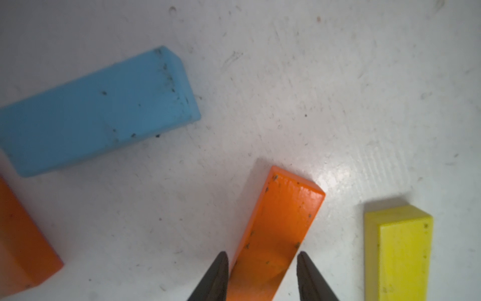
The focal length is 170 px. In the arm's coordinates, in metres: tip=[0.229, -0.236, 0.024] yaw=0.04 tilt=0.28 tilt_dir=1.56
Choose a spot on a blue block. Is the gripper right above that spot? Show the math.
Blue block: pixel (98, 109)
Spot straight below the gripper: (255, 256)
Offset right in the picture ≈ -0.069 m
Offset up in the picture ≈ 0.075 m
Picture right, in the arm's axes = (cos(yaw), sin(yaw)) = (cos(0.04), sin(0.04)) = (0.999, 0.040)
Picture up, in the arm's axes = (-sin(yaw), cos(yaw)) = (-0.040, 0.999)
Move = offset right × picture right + offset up × picture up = -0.069 × (0.999, 0.040) + 0.075 × (-0.040, 0.999) = (-0.072, 0.072) m
Goal = tip + move = (0.229, -0.236) + (-0.072, 0.072) = (0.157, -0.164) m
Length of the move = √((-0.072)² + 0.072²) = 0.102 m
Lined up (within 0.02 m)? 0.102 ≥ 0.02, so no
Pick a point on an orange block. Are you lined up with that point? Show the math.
Orange block: pixel (283, 221)
Spot straight below the gripper: (255, 256)
Offset right in the picture ≈ 0.014 m
Offset up in the picture ≈ 0.022 m
Picture right, in the arm's axes = (cos(yaw), sin(yaw)) = (cos(0.04), sin(0.04)) = (0.999, 0.040)
Picture up, in the arm's axes = (-sin(yaw), cos(yaw)) = (-0.040, 0.999)
Move = offset right × picture right + offset up × picture up = 0.014 × (0.999, 0.040) + 0.022 × (-0.040, 0.999) = (0.013, 0.023) m
Goal = tip + move = (0.229, -0.236) + (0.013, 0.023) = (0.242, -0.213) m
Length of the move = √(0.013² + 0.023²) = 0.026 m
Lined up (within 0.02 m)? 0.026 ≥ 0.02, so no
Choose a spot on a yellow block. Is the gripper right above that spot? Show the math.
Yellow block: pixel (400, 255)
Spot straight below the gripper: (255, 256)
Offset right in the picture ≈ 0.079 m
Offset up in the picture ≈ 0.003 m
Picture right, in the arm's axes = (cos(yaw), sin(yaw)) = (cos(0.04), sin(0.04)) = (0.999, 0.040)
Picture up, in the arm's axes = (-sin(yaw), cos(yaw)) = (-0.040, 0.999)
Move = offset right × picture right + offset up × picture up = 0.079 × (0.999, 0.040) + 0.003 × (-0.040, 0.999) = (0.079, 0.006) m
Goal = tip + move = (0.229, -0.236) + (0.079, 0.006) = (0.308, -0.230) m
Length of the move = √(0.079² + 0.006²) = 0.079 m
Lined up (within 0.02 m)? 0.079 ≥ 0.02, so no
